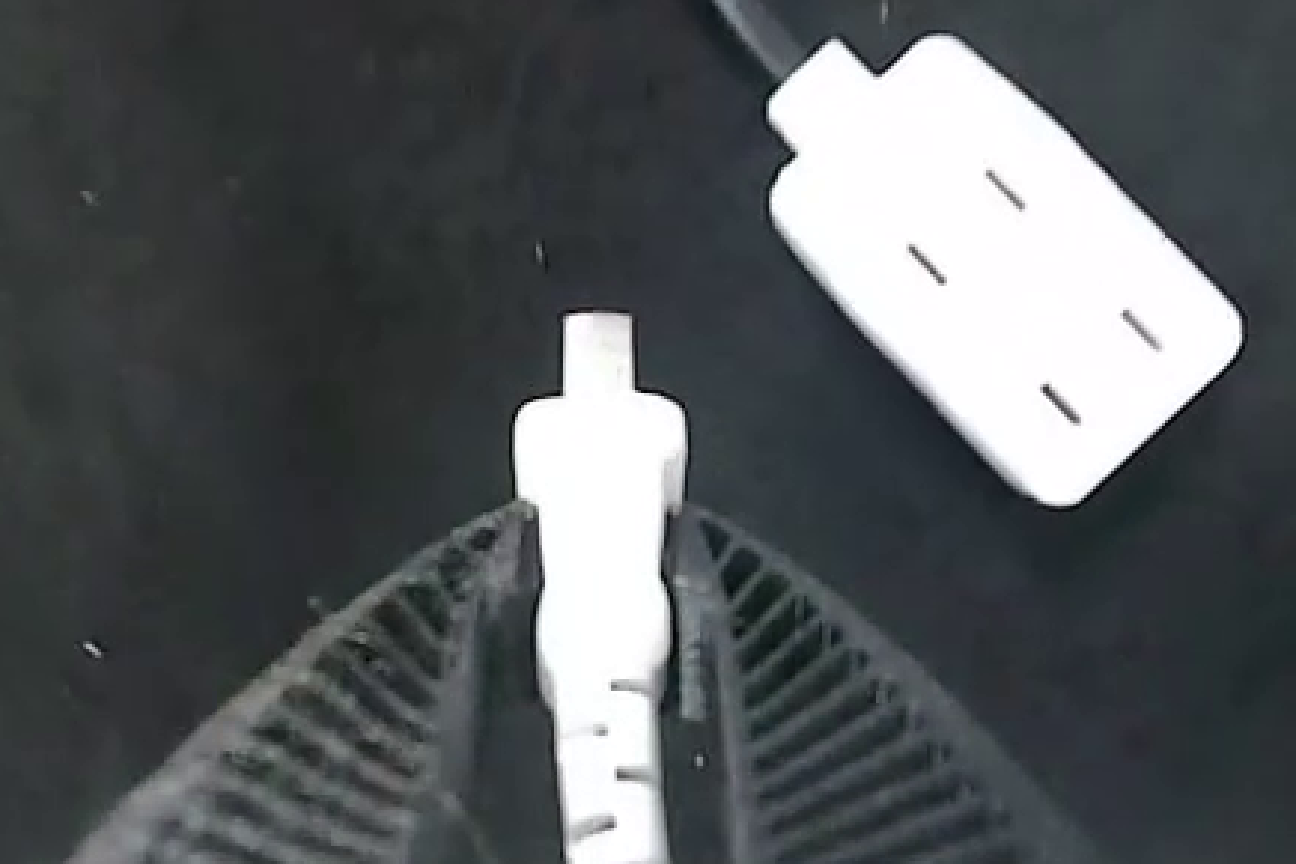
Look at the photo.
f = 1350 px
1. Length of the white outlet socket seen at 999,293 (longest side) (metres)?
Estimated 0.055 metres.
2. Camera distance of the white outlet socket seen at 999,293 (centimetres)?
About 14.3 centimetres.
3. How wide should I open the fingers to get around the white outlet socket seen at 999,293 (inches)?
Something like 1.2 inches.
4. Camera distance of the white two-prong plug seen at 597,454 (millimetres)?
Somewhere near 127 millimetres.
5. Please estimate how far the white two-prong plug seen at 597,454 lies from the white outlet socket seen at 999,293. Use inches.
Approximately 1.9 inches.
